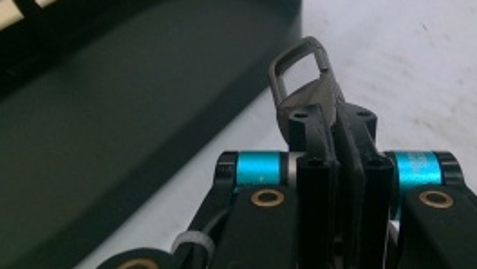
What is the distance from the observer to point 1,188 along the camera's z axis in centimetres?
23.0

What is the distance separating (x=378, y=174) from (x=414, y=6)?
25.8 centimetres

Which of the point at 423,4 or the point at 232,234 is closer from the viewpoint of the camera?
the point at 232,234

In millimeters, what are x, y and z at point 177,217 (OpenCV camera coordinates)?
(-30, 42, 204)

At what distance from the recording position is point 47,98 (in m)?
0.269

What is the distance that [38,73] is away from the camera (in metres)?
0.284

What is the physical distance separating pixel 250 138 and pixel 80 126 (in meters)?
0.103

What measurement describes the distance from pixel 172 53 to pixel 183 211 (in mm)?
124

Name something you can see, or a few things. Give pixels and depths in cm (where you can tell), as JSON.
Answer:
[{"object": "tray", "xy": [47, 142], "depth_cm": 24.7}, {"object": "dark metal clip", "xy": [301, 78]}]

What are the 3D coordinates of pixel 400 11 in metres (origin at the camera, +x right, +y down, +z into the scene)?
(0.124, -0.094, 0.286)

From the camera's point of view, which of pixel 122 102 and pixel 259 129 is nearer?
pixel 259 129

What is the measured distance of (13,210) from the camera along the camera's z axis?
22.0 cm

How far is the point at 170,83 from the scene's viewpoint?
0.264 m

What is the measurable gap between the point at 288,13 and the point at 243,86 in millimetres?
90

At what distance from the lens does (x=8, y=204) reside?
0.222 m

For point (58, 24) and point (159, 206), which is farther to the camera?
point (58, 24)

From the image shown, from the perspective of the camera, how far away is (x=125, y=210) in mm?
202

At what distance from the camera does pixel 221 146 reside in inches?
8.98
